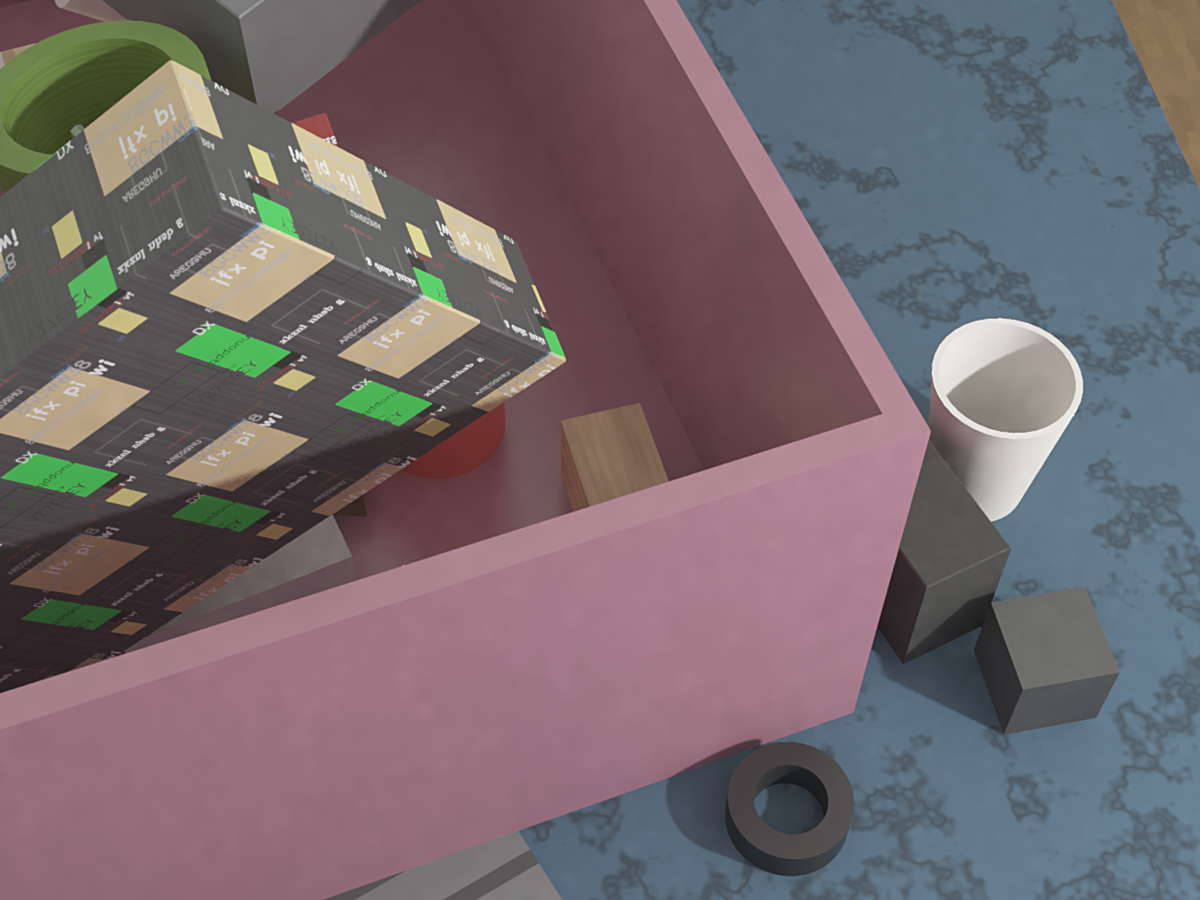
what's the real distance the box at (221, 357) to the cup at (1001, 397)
41.4 cm
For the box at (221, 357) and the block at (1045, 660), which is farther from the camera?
the block
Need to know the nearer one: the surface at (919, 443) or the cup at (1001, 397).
the surface at (919, 443)
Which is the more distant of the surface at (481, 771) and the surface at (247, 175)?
the surface at (481, 771)
